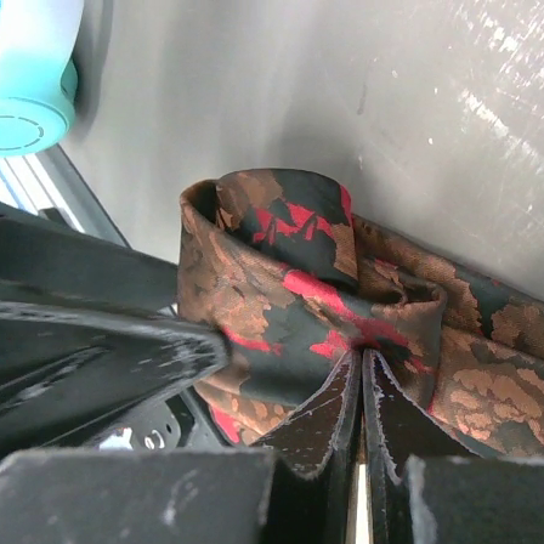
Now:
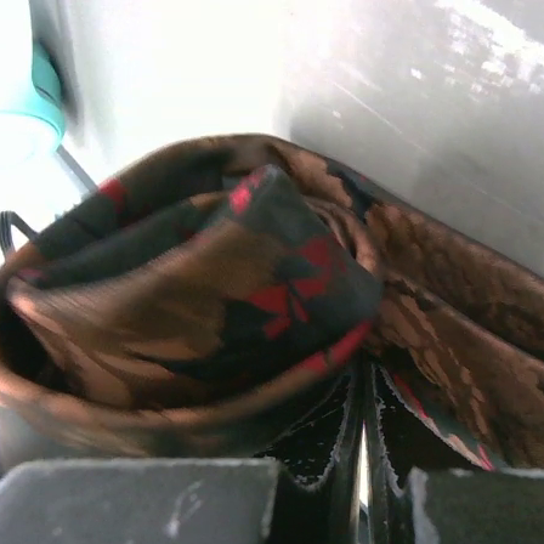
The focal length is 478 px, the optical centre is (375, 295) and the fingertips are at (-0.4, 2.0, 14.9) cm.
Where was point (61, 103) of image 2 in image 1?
[73, 105]
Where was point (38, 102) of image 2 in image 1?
[59, 98]
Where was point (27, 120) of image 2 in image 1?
[44, 113]
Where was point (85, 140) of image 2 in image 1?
[90, 141]
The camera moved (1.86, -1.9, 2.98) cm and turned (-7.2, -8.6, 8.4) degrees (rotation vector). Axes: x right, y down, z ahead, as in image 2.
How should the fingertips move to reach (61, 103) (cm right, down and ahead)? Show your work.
In image 1: (73, 105)
Lens distortion: small
With the camera's turn undone = (73, 105) rotated by (7.2, 8.6, -8.4) degrees = (126, 92)
Parallax in x = 126 - 61 = 65 px
Pixels from centre = 126 - 375 = -249 px
Depth = (focal length * move right - pixels from centre * move ahead) / parallax = (478 * 1.86 - (-249) * 2.98) / 65 = (889.08 - (-742.02)) / 65 = 1631.1 / 65 = 25.1 cm
Right of the camera: about -16.8 cm
Down from the camera: about -10.2 cm
Offset = (right, down, depth) - fingertips = (-16.8, -10.2, 25.1) - (-0.4, 2.0, 14.9) = (-16.4, -12.2, 10.2) cm
Between the fingers? no
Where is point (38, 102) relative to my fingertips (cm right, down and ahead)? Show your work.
In image 1: (59, 98)
Lens distortion: small
With the camera's turn undone = (59, 98) rotated by (7.2, 8.6, -8.4) degrees = (112, 88)
Parallax in x = 112 - 38 = 74 px
Pixels from centre = 112 - 375 = -263 px
Depth = (focal length * move right - pixels from centre * move ahead) / parallax = (478 * 1.86 - (-263) * 2.98) / 74 = (889.08 - (-783.74)) / 74 = 1672.82 / 74 = 22.6 cm
Right of the camera: about -16.2 cm
Down from the camera: about -9.3 cm
Offset = (right, down, depth) - fingertips = (-16.2, -9.3, 22.6) - (-0.4, 2.0, 14.9) = (-15.8, -11.3, 7.7) cm
Between the fingers? no
